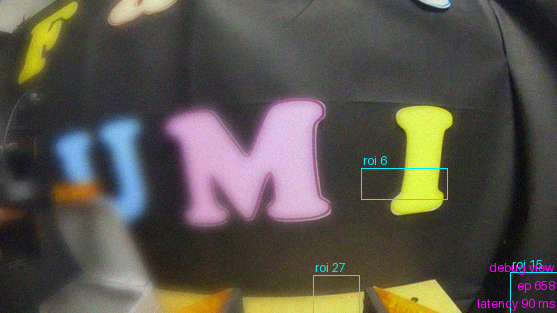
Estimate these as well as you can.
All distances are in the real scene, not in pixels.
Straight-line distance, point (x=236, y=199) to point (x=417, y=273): 58.5 cm.
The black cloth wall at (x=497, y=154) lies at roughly 54.8 cm from the camera.
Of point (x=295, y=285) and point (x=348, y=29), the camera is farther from point (x=295, y=285).
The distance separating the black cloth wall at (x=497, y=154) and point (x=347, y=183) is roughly 50.2 cm.
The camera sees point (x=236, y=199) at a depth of 57.3 cm.
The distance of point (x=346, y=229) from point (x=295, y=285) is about 23.9 cm.
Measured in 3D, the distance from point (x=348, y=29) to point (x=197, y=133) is 44.5 cm.
